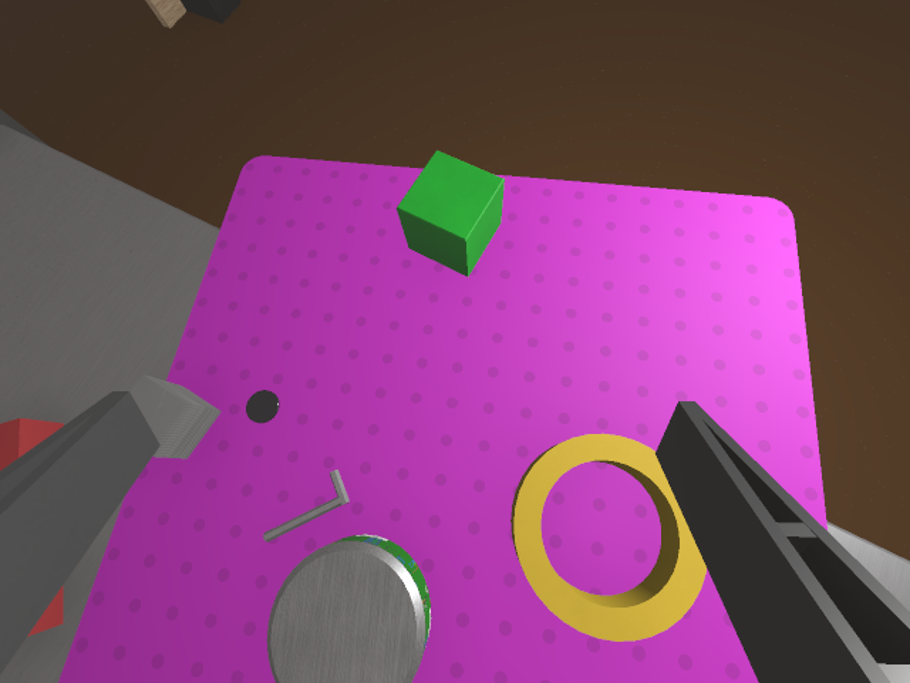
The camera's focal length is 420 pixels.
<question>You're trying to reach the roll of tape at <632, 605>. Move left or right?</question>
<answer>Right</answer>
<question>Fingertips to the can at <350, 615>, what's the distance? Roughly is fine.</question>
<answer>7 inches</answer>
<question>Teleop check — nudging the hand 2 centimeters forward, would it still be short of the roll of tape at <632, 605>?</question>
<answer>Yes</answer>
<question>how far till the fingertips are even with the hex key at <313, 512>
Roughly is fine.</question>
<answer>4 inches</answer>
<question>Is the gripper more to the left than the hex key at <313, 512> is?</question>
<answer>No</answer>
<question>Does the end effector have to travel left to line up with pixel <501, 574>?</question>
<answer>No</answer>
